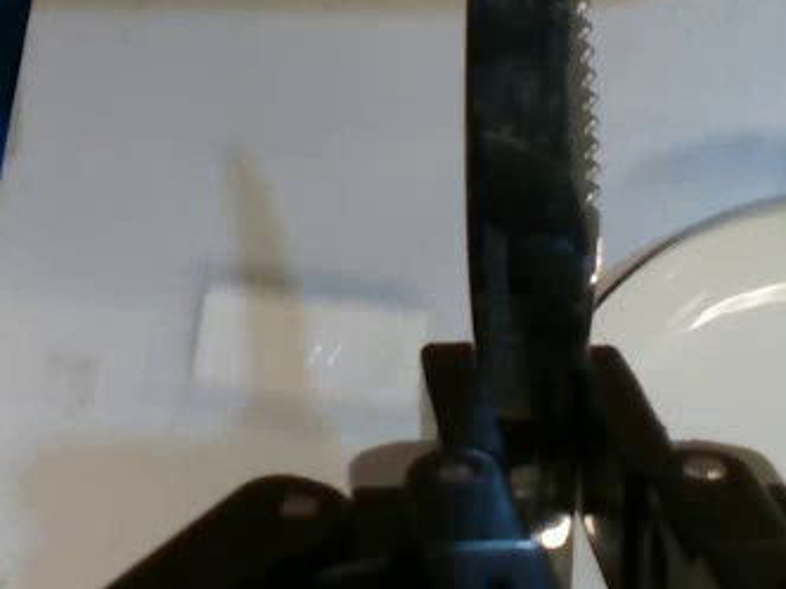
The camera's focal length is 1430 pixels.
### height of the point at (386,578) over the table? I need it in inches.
13.0 inches

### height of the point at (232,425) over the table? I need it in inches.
0.0 inches

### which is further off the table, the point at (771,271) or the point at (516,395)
the point at (516,395)

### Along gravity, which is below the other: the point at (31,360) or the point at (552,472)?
the point at (31,360)

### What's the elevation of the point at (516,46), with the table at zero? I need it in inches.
11.7 inches

